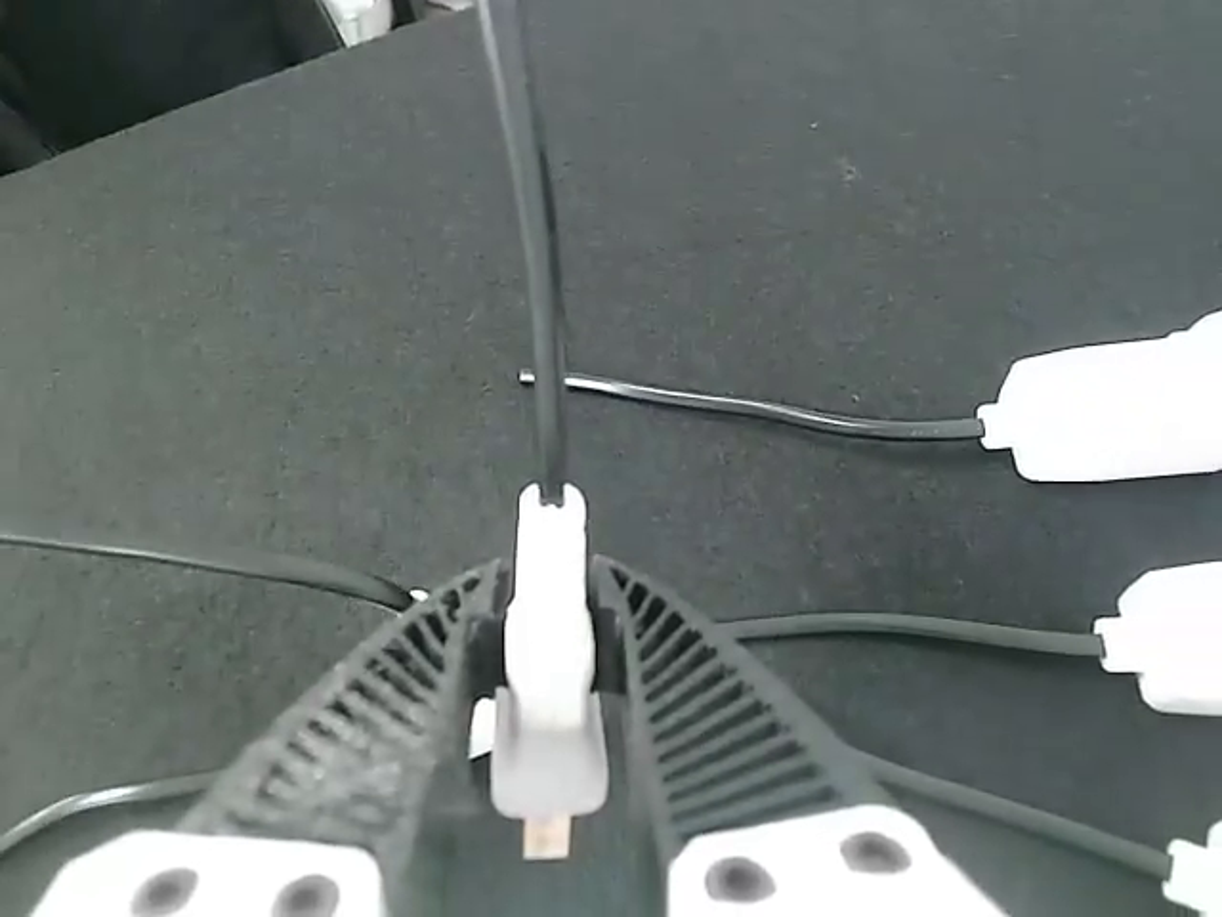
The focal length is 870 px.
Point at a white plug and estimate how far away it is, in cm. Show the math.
Position in the image: (1110, 411)
Opposite edges: (1098, 346), (1108, 479)
Size in the image = √((1108 − 1098)² + (479 − 346)²) = 133 px
True size ≈ 3.2 cm
Depth = focal length × true size / size in the image = 870 × 3.2 / 133 = 20.9 cm
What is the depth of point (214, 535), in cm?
26.6
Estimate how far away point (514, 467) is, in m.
0.25
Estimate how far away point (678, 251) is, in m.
0.28
